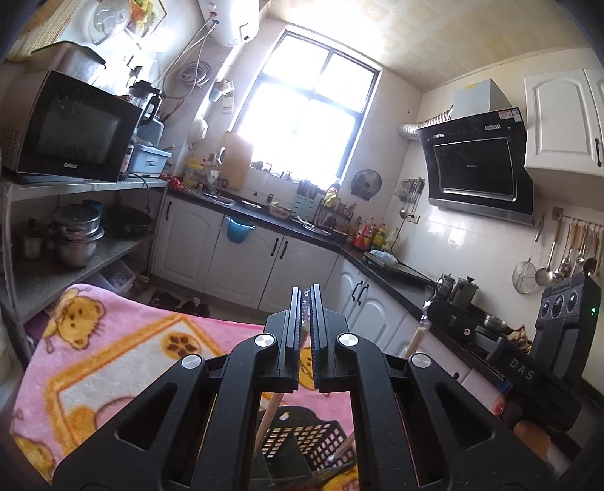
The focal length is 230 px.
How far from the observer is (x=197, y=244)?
1416 mm

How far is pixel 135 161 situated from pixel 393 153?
7.138 feet

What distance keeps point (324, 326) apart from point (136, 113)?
0.801 meters

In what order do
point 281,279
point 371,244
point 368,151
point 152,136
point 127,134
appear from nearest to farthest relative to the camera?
point 127,134 → point 152,136 → point 281,279 → point 371,244 → point 368,151

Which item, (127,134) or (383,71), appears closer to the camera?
(127,134)

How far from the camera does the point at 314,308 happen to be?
10.2 centimetres

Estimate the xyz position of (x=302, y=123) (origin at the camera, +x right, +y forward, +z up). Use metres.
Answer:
(0.014, 2.001, 1.108)

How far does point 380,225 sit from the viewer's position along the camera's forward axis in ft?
6.688

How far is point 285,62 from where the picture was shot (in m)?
1.841

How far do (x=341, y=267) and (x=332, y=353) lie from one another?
1.491 meters

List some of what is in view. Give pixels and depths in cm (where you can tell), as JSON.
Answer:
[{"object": "black slotted basket", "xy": [309, 433], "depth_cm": 23.5}, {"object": "pink bear blanket", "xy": [113, 358]}, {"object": "wooden chopstick", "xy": [268, 413]}]

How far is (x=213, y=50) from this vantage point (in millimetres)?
1285

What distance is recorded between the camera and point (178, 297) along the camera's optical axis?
1.442 m

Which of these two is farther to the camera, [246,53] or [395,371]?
[246,53]

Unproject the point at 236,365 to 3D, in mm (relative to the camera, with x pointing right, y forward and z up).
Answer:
(-20, 63, -39)

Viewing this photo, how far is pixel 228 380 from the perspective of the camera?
0.056m

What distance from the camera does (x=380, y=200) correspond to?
2.139m

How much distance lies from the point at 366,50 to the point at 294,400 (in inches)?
108.38
